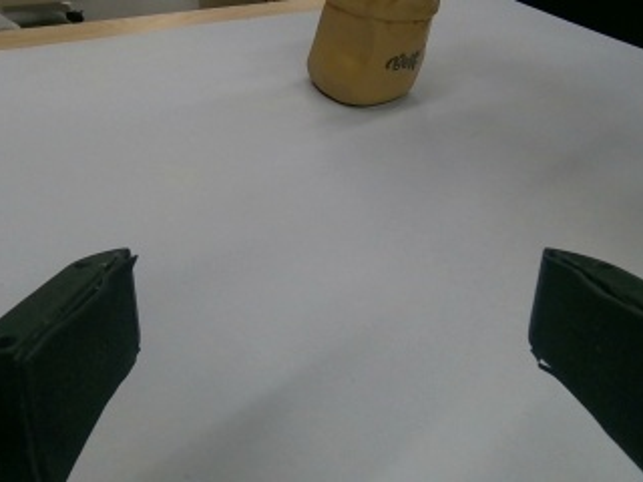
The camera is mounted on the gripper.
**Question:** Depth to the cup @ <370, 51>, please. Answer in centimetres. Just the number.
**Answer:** 28.9

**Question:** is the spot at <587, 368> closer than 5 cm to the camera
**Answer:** no

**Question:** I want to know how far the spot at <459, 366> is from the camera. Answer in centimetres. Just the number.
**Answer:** 17.5

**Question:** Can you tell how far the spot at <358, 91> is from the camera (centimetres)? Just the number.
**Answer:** 30.4

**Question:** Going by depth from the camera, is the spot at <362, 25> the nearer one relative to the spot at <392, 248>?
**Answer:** no

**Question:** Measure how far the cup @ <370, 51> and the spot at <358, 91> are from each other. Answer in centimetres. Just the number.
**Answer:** 2.7

